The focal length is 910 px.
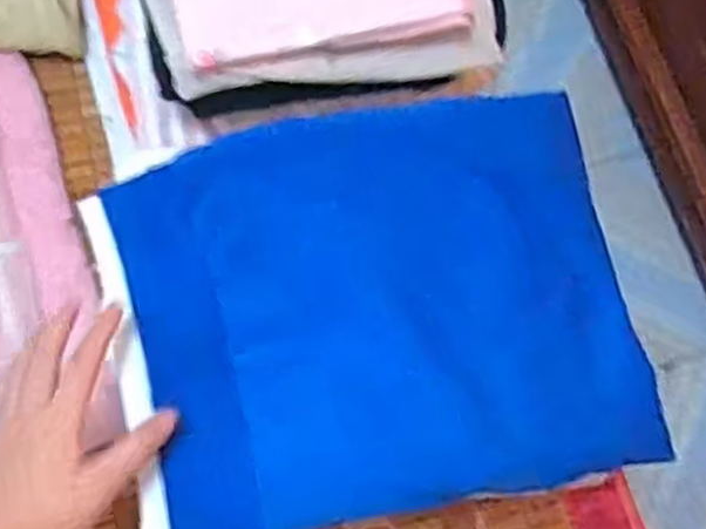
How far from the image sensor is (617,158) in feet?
4.862

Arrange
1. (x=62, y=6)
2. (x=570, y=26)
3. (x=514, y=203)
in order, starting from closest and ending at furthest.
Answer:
(x=514, y=203)
(x=62, y=6)
(x=570, y=26)

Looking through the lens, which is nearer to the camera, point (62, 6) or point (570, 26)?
point (62, 6)

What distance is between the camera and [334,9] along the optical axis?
0.608m

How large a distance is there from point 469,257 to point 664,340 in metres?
0.988

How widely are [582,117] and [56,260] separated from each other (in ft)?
3.318

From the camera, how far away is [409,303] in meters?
0.598

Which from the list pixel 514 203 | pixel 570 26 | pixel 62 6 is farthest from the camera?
pixel 570 26

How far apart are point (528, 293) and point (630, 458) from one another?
119 millimetres

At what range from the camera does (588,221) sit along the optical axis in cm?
63.9

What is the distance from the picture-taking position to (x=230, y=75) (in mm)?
591

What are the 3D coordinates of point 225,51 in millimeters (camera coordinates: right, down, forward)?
(-83, -140, 588)

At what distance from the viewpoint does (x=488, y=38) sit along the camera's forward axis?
0.668m

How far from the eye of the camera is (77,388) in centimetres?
50.0

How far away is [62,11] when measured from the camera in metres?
0.749

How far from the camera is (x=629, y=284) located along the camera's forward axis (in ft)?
4.997

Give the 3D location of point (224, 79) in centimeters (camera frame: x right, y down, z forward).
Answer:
(-8.4, -12.2, 59.0)

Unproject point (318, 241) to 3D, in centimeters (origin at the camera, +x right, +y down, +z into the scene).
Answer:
(-2.3, -1.6, 58.8)

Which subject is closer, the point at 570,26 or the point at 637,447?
the point at 637,447

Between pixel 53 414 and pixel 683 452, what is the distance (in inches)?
47.81

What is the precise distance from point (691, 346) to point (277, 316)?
1044 millimetres

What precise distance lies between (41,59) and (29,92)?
1.43 inches
